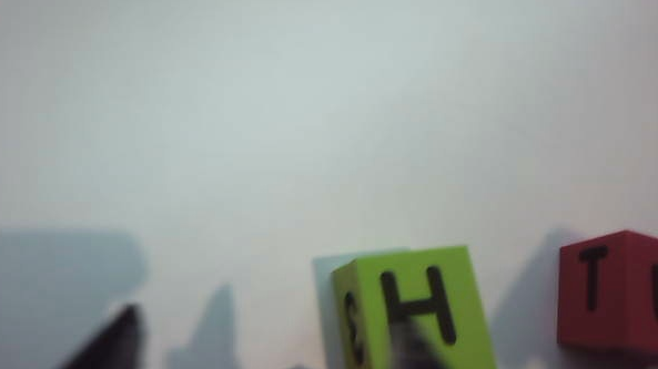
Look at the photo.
How far does the arm still need to advance before the fingertips are even with the lime green block at (433, 283)?
A. 4.9 inches B. 2.1 inches C. 1.4 inches D. 3.2 inches
D
What's the forward offset of the red block at (608, 283) from the fingertips along the tool axis?
A. 4.0 inches B. 2.0 inches
A
Looking at the image, is the lime green block at (433, 283) situated on the gripper's left or right?
A. left B. right
B
